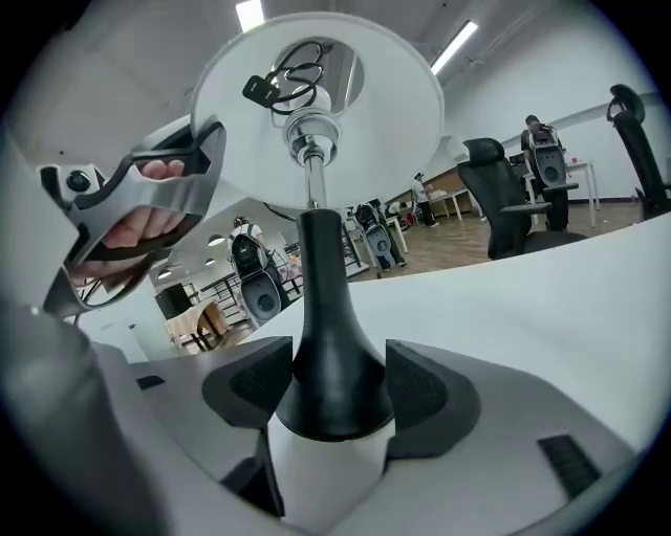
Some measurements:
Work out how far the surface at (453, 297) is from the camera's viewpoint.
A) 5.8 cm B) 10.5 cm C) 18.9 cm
C

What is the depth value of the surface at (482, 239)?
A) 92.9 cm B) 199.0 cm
B

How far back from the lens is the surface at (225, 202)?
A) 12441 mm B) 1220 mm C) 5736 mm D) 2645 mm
D

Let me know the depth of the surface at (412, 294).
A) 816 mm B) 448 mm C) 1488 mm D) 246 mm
D

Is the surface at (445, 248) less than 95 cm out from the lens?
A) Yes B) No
B

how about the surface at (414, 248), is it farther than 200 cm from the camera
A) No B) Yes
B

